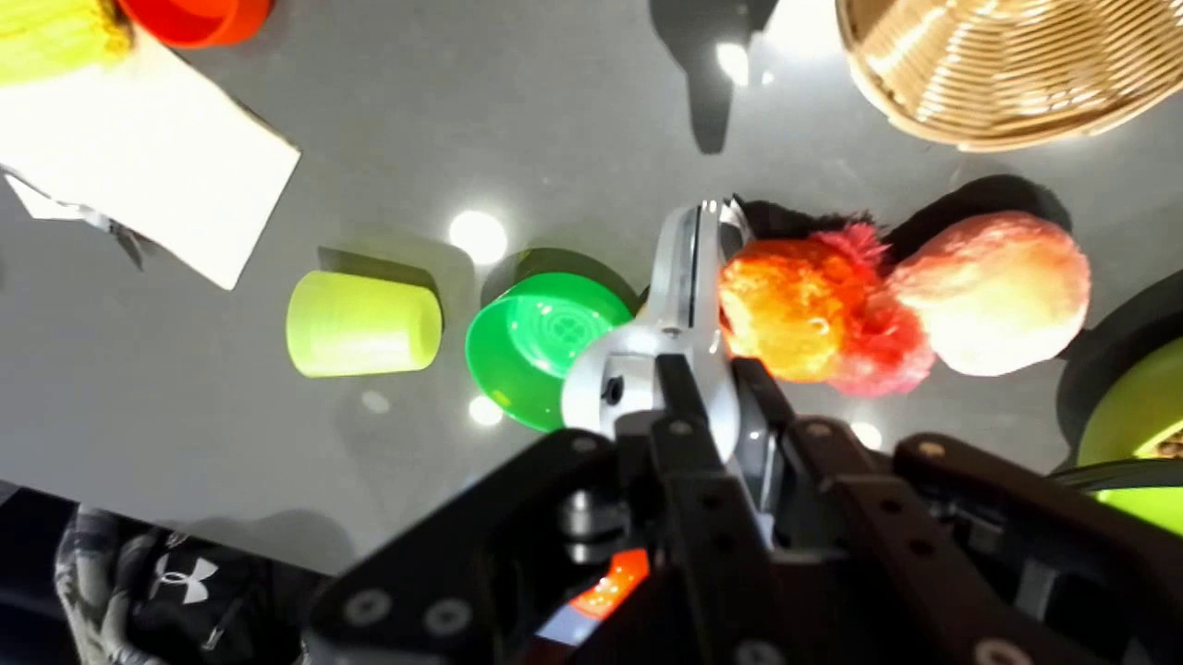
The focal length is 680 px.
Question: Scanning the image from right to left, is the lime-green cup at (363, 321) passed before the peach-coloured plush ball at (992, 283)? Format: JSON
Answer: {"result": "no"}

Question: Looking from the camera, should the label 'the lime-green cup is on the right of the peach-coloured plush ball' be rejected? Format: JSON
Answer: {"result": "yes"}

